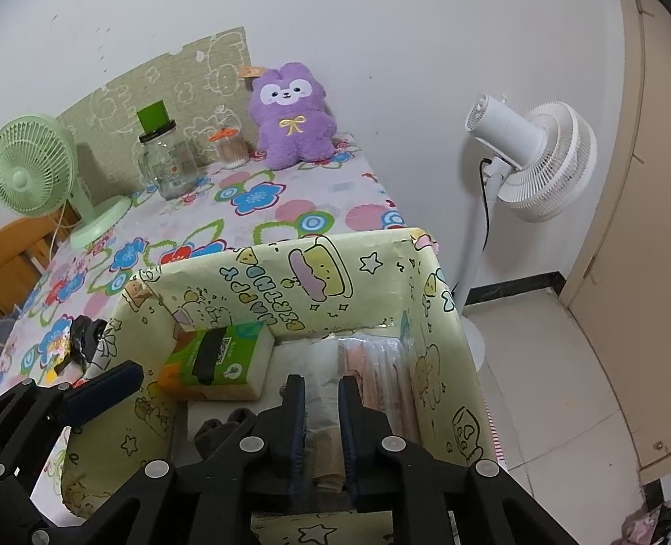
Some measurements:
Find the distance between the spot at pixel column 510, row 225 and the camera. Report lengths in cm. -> 87.4 centimeters
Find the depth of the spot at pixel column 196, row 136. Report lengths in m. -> 0.563 meters
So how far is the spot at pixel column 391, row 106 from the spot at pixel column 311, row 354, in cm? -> 60.1 centimeters
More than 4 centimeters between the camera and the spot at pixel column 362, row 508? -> yep
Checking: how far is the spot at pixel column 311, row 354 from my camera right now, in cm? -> 17.4 centimeters
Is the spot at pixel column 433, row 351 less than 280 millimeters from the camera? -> yep
